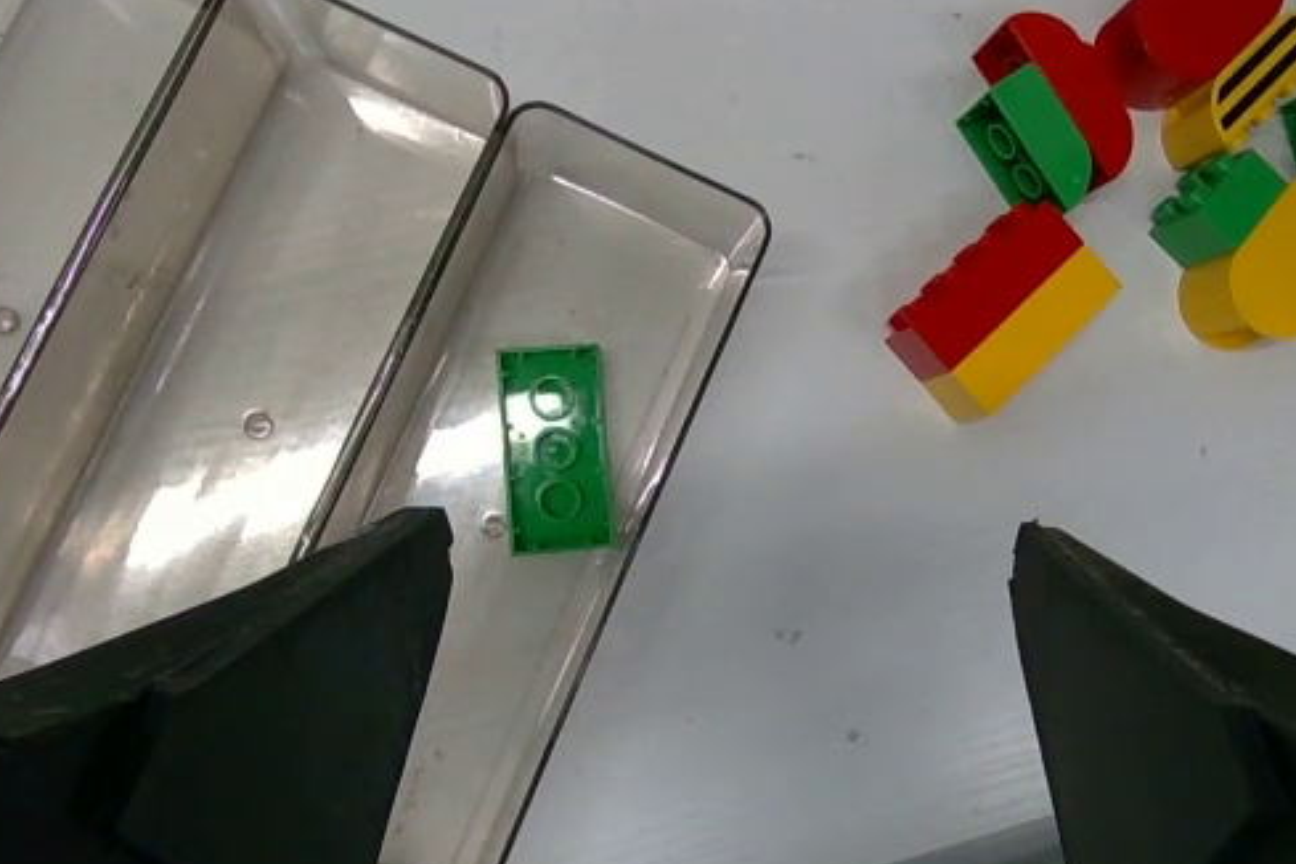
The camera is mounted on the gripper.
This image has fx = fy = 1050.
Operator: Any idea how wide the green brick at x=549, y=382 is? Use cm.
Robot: approximately 3 cm
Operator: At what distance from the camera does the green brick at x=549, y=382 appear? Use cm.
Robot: approximately 32 cm
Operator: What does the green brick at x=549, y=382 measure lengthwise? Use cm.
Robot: approximately 6 cm
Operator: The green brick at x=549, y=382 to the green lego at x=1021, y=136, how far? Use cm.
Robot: approximately 17 cm
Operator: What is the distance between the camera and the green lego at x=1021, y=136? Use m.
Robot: approximately 0.33 m
